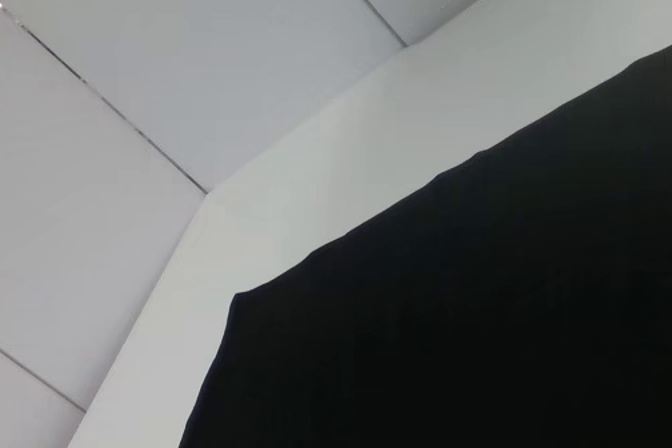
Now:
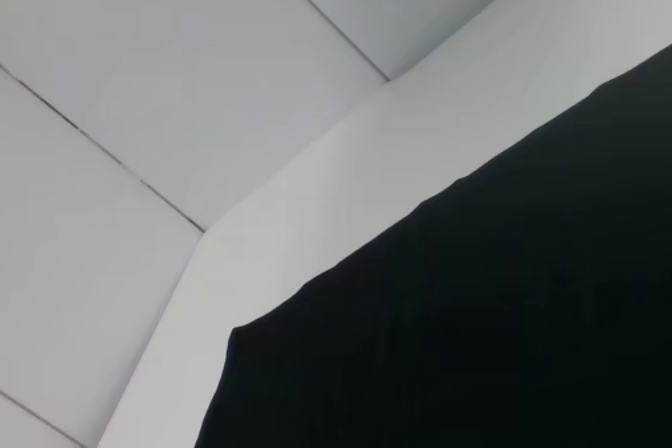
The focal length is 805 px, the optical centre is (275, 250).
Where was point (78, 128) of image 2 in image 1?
[80, 79]
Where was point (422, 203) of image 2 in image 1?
[440, 174]
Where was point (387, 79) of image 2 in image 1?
[404, 45]
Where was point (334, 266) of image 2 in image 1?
[343, 235]
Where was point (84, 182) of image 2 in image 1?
[85, 135]
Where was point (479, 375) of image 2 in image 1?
[501, 358]
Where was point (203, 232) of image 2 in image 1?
[205, 194]
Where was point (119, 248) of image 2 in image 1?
[118, 205]
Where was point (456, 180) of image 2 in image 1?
[477, 153]
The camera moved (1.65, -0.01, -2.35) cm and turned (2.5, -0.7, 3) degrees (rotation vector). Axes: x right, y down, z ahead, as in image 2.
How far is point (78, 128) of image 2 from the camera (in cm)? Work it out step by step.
In image 1: (80, 79)
Lens distortion: small
Without the rotation = (80, 79) rotated by (-2.5, 0.7, -3) degrees = (84, 126)
Shift in x = 84 - 78 = 6 px, too small to triangulate
Estimated depth ≈ 114.8 cm
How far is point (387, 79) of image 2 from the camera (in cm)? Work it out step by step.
In image 1: (404, 45)
Lens distortion: small
Without the rotation = (404, 45) rotated by (-2.5, 0.7, -3) degrees = (403, 75)
Shift in x = 403 - 387 = 16 px
Pixels from centre = 403 - 275 = 128 px
Depth = (focal length · move right - pixels from centre · move ahead) / shift = (805 · 1.65 - 128 · (-2.35)) / 16 = (1328.25 - (-300.8)) / 16 = 1629.05 / 16 = 101.8 cm
